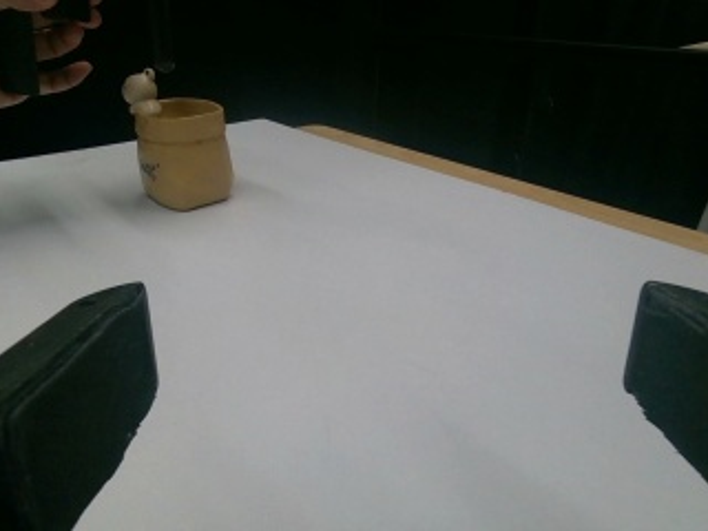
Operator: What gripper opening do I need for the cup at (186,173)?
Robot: 0.070 metres wide.
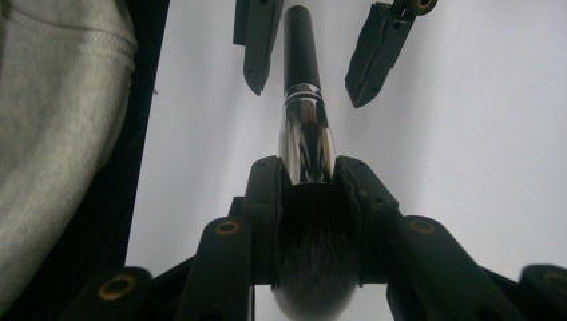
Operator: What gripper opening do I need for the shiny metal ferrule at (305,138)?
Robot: 0.015 metres wide.
